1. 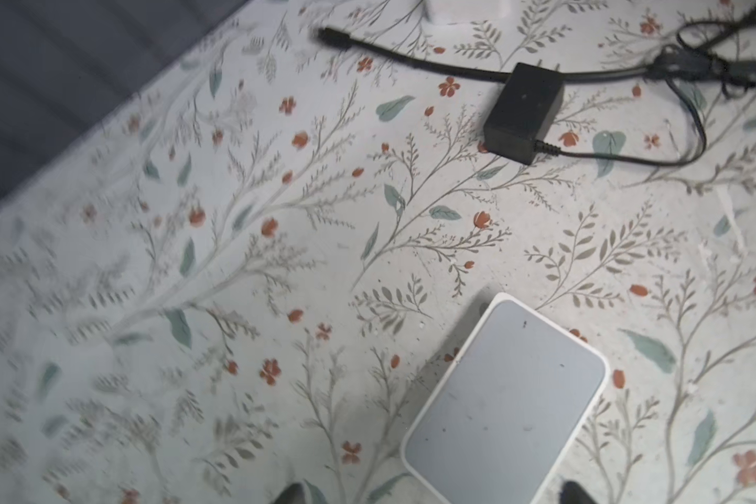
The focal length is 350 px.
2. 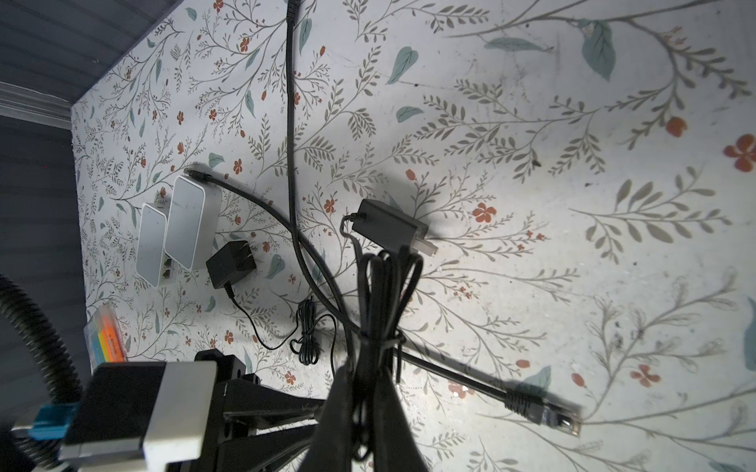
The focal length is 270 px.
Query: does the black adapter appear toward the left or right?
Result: left
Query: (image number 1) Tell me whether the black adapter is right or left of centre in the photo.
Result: right
